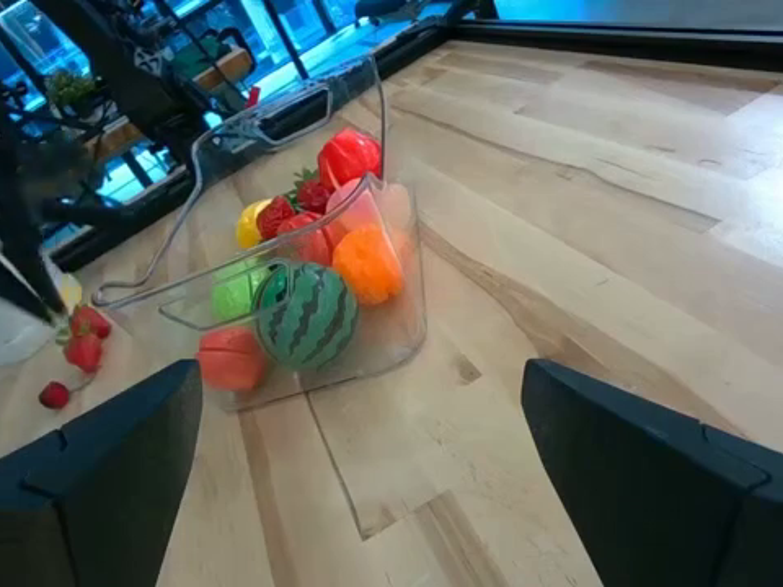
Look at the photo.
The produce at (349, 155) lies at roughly 16.6 in from the camera.
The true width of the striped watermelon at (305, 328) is 2.2 in.
